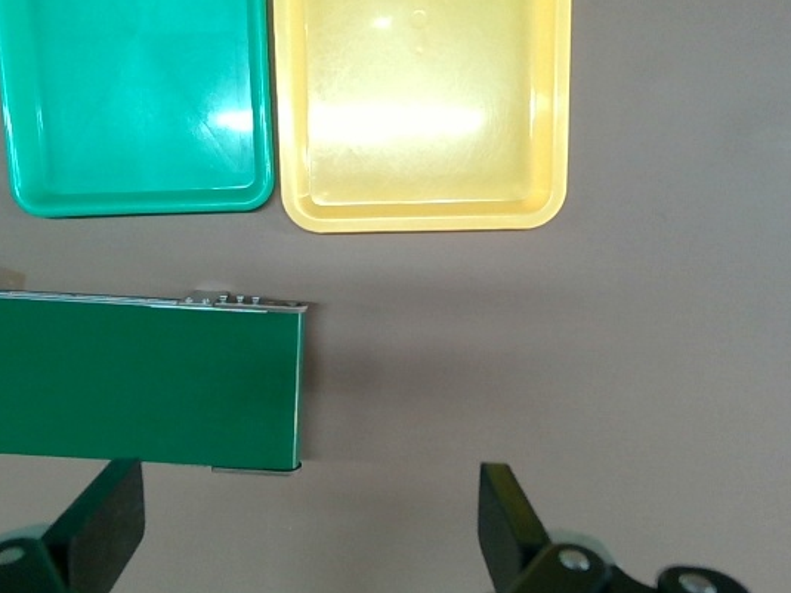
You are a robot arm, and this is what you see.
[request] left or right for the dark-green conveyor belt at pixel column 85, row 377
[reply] left
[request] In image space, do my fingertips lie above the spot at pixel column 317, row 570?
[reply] yes
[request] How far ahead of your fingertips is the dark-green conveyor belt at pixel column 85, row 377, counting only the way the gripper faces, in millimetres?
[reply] 349
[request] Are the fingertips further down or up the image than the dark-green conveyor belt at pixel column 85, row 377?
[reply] down
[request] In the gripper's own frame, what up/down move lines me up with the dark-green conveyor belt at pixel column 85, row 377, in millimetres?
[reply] 80 down
